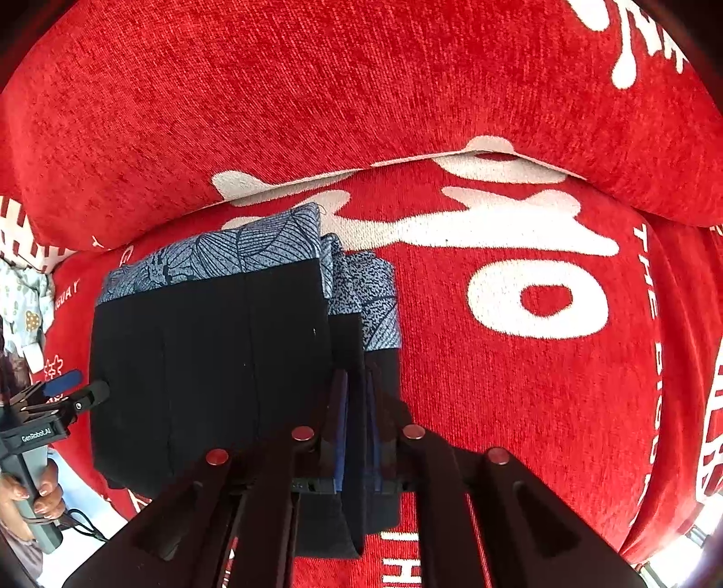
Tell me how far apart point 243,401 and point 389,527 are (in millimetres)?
111

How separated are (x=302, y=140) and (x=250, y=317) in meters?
0.12

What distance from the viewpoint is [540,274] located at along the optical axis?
170mm

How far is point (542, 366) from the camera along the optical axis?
0.16m

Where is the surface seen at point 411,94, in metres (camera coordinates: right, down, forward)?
(0.032, -0.120, 0.120)

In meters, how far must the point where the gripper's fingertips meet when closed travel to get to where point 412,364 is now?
0.06

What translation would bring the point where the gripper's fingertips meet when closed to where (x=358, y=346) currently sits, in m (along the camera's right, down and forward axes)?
(0.001, -0.018, 0.005)

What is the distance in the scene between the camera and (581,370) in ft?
0.48

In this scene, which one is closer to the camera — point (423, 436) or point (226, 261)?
point (423, 436)

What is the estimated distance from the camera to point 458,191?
0.20 m

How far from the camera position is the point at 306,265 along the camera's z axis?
0.428ft

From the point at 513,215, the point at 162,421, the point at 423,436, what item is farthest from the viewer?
the point at 513,215

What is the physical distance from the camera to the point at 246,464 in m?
0.07

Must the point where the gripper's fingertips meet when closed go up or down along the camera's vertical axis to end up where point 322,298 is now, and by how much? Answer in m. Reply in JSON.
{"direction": "up", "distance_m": 0.041}

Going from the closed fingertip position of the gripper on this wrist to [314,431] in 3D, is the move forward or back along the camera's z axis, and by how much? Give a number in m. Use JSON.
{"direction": "back", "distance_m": 0.050}

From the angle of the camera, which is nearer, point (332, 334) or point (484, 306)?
point (332, 334)

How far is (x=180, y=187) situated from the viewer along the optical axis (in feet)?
0.61

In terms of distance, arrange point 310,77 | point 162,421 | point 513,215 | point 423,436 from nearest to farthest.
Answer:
point 423,436, point 310,77, point 162,421, point 513,215

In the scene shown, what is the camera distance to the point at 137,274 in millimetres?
159

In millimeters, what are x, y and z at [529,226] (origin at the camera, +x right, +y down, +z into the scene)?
(136, -63, 178)

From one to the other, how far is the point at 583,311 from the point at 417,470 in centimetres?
18.2

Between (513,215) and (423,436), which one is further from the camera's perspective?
(513,215)

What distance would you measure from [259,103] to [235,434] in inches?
7.37

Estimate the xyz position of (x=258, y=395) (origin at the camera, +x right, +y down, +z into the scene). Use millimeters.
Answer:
(-48, 43, 129)

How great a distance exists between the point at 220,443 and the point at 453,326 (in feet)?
0.53

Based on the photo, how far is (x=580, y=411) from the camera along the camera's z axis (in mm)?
140

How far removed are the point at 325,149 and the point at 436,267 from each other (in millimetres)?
115
